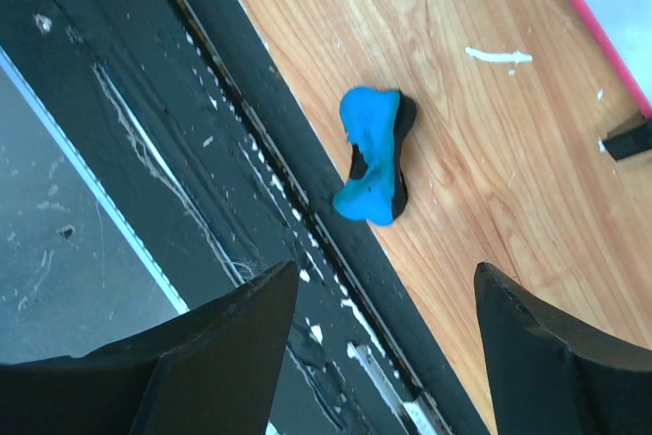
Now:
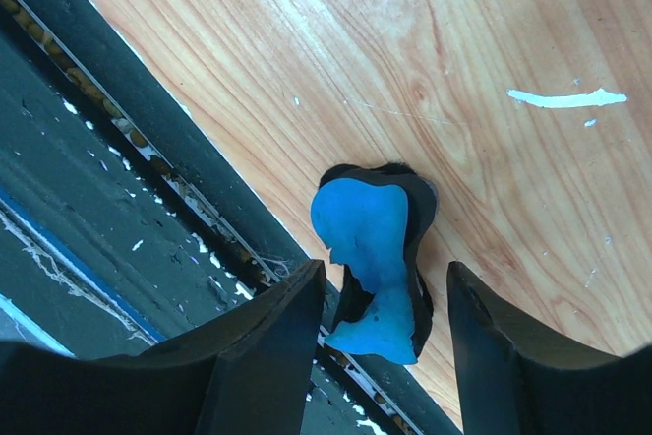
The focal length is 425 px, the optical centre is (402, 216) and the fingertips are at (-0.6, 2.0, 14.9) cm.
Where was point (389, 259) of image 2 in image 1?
[383, 140]
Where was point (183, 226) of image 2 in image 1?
[244, 128]
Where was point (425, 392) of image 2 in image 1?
[395, 275]
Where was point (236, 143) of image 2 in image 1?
[294, 70]
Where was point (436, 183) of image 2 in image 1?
[418, 104]
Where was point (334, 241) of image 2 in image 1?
[351, 127]
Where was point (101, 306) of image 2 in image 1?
[170, 187]
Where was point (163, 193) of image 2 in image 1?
[234, 105]
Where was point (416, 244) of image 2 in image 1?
[401, 137]
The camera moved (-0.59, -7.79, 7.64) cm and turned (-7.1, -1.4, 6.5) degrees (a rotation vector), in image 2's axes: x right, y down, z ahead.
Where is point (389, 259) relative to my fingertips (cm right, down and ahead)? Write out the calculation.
Same point in image 1: (383, 140)
Lens distortion: small
Without the rotation = (383, 140) rotated by (7.1, 1.4, -6.5) degrees = (381, 87)
Parallax in y = 87 - 259 = -172 px
Pixels from centre = 87 - 216 = -129 px
Depth = (focal length × move down - pixels from centre × move ahead) / parallax = (425 × (-7.79) - (-129) × 7.64) / (-172) = (-3310.75 - (-985.56)) / (-172) = -2325.19 / (-172) = 13.5 cm
Right of the camera = (x - centre x) × depth / focal length = (389 - 402) × 13.5 / 425 = -0.4 cm
Down from the camera = (y - centre y) × depth / focal length = (259 - 216) × 13.5 / 425 = 1.4 cm
From the fingertips = (right, down, depth) - fingertips = (-0.4, 1.4, 13.5) - (-0.6, 2.0, 14.9) = (0.2, -0.6, -1.4) cm
Would closing now pinch that exact spot? maybe
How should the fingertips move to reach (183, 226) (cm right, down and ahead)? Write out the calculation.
Same point in image 1: (244, 128)
Lens distortion: small
Without the rotation = (244, 128) rotated by (7.1, 1.4, -6.5) degrees = (239, 91)
Parallax in y = 91 - 226 = -135 px
Pixels from centre = 91 - 216 = -125 px
Depth = (focal length × move down - pixels from centre × move ahead) / parallax = (425 × (-7.79) - (-125) × 7.64) / (-135) = (-3310.75 - (-955)) / (-135) = -2355.75 / (-135) = 17.4 cm
Right of the camera = (x - centre x) × depth / focal length = (183 - 402) × 17.4 / 425 = -9.0 cm
Down from the camera = (y - centre y) × depth / focal length = (226 - 216) × 17.4 / 425 = 0.4 cm
From the fingertips = (right, down, depth) - fingertips = (-9.0, 0.4, 17.4) - (-0.6, 2.0, 14.9) = (-8.4, -1.6, 2.5) cm
Would closing now pinch that exact spot? no
